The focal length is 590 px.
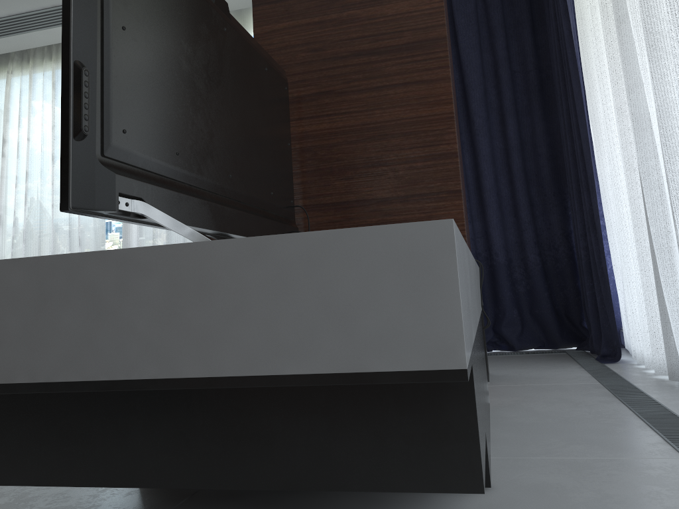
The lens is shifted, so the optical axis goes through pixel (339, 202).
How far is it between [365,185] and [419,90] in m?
0.42

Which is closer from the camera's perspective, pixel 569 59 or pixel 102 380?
pixel 102 380

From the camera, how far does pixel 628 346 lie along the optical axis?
9.60 feet

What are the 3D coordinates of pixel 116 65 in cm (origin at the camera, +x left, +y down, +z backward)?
(43, -26, -113)

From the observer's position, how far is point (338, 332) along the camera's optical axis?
2.51ft

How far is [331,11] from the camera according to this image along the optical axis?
2390mm

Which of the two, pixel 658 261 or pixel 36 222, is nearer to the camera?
pixel 658 261

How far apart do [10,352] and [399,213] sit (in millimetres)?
1521

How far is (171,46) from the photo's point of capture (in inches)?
53.2

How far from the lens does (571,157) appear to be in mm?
3306

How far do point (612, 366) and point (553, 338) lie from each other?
2.60ft

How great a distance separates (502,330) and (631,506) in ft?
8.50

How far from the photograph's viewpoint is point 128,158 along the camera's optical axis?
115 cm

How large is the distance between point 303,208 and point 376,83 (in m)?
0.60

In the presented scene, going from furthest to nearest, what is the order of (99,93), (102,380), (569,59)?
(569,59), (99,93), (102,380)

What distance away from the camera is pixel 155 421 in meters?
1.00

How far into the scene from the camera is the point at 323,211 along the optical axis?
2.28m

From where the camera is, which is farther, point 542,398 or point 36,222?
point 36,222

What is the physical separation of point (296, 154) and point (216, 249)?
1539 millimetres

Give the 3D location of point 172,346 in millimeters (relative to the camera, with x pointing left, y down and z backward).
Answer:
(234, 202, -820)

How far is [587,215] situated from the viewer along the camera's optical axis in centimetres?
316

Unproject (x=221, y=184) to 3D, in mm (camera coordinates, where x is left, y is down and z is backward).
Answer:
(311, -47, -1545)

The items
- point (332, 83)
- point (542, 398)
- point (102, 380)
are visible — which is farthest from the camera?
point (332, 83)
